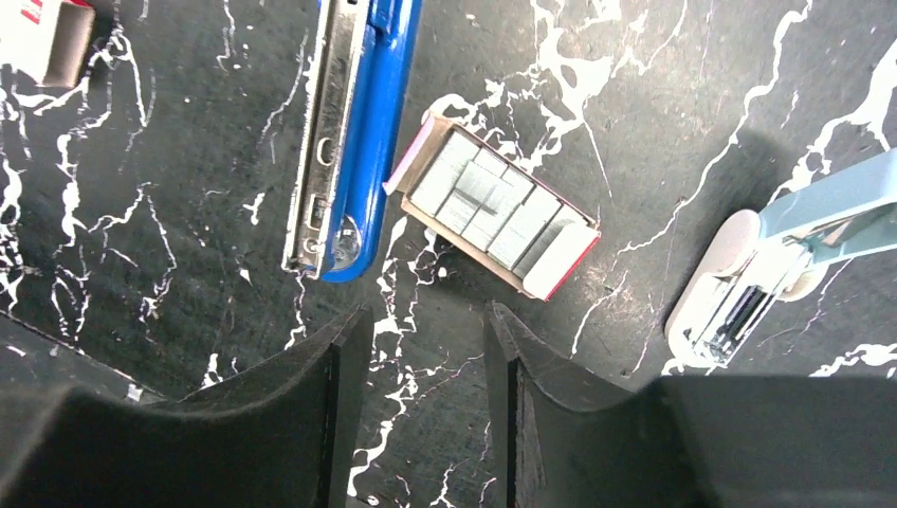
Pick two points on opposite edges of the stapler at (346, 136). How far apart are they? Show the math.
Real size ≈ 3.6 cm
Edge pixels: (305, 130), (395, 144)
Size in pixels = √((395 - 305)² + (144 - 130)²) = 91 px
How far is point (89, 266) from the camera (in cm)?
23.8
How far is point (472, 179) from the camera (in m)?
0.179
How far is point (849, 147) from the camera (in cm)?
16.2
